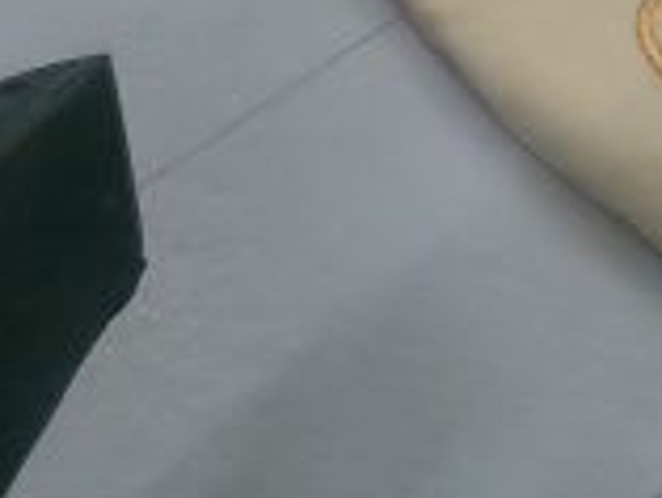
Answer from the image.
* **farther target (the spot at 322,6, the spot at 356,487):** The spot at 322,6.
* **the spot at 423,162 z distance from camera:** 16.1 cm.
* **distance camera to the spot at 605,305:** 14.9 cm.
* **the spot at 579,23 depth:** 15.3 cm.
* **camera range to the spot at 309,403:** 14.5 cm.
